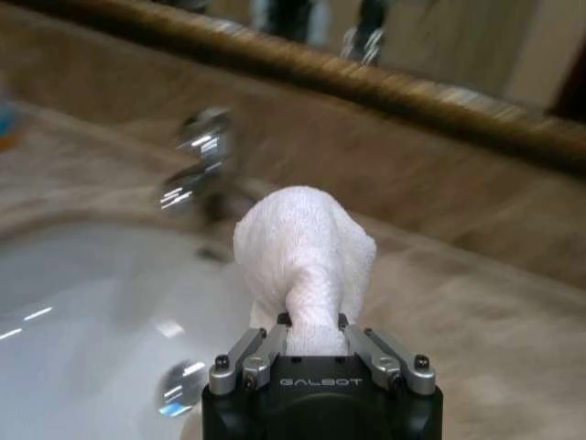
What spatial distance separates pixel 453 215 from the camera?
41.9 cm

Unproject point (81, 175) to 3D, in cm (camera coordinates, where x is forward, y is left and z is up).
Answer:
(42.8, 31.3, 4.9)

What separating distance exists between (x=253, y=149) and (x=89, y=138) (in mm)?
285

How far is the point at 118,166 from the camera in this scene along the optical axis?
456 millimetres

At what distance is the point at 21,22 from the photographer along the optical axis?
457mm

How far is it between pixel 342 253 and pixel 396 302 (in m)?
0.201

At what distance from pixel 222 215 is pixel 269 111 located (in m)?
0.129

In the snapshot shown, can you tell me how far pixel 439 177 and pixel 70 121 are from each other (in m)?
0.597

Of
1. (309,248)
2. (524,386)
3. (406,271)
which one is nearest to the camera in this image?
(309,248)

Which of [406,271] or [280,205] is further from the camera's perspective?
[406,271]

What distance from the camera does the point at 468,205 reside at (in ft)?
1.344

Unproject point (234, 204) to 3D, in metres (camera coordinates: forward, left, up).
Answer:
(0.409, 0.084, 0.017)

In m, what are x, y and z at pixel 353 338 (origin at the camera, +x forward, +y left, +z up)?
(0.147, -0.029, -0.044)

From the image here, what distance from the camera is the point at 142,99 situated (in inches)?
18.09

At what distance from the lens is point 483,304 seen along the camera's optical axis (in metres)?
0.393

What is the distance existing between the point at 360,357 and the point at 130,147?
0.489 meters

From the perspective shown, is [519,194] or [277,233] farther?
[519,194]

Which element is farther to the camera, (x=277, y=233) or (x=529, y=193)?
(x=529, y=193)

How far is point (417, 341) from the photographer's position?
0.338 meters

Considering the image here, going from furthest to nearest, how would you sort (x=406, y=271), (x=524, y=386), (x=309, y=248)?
(x=406, y=271)
(x=524, y=386)
(x=309, y=248)

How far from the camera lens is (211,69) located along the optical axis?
41.7 cm

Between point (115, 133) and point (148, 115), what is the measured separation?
0.076m

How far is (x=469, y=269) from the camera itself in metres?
0.435
